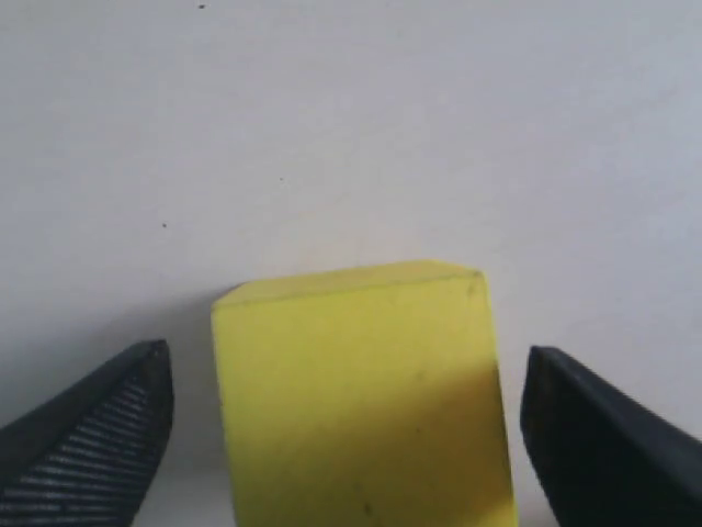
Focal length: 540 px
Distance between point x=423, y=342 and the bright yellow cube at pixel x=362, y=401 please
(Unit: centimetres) 1.8
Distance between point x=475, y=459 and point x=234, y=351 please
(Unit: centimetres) 5.4
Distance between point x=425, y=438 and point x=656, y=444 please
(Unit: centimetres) 4.5
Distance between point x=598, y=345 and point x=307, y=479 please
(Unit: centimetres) 11.6
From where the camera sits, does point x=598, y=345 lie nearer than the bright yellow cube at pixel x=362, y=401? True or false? False
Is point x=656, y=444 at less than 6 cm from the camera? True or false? False
